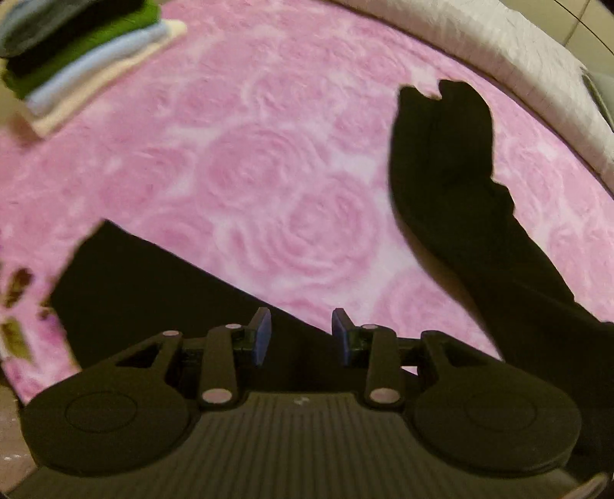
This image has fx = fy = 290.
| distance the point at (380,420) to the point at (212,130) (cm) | 34.7 |
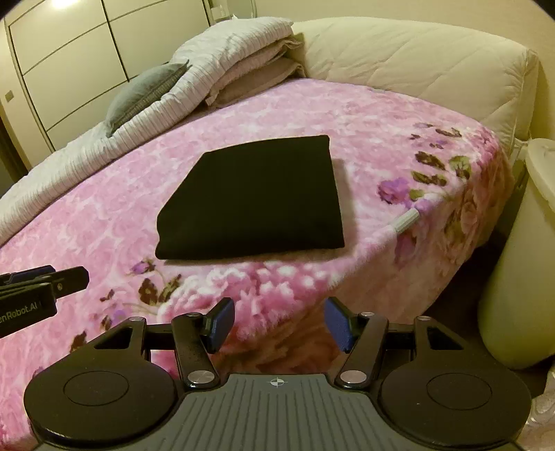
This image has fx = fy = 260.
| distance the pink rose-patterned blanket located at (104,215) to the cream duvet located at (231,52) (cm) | 69.2 |
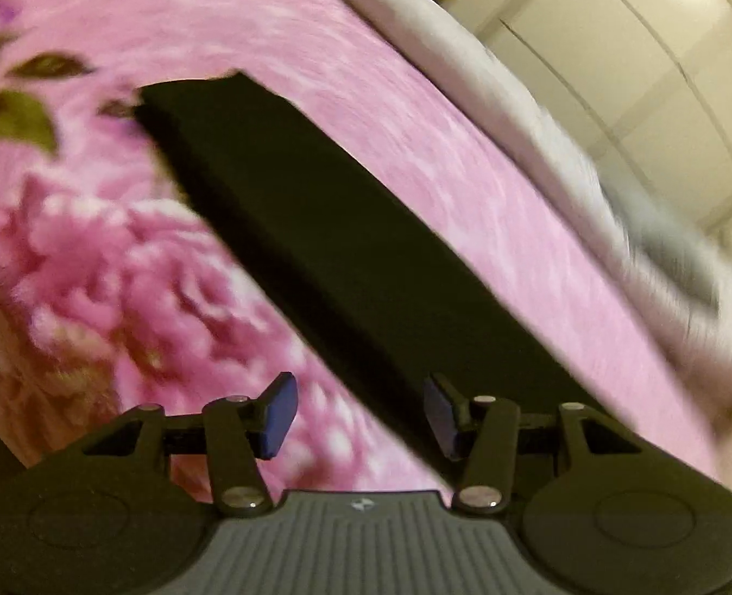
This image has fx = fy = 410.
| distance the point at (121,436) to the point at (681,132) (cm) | 241.0 |
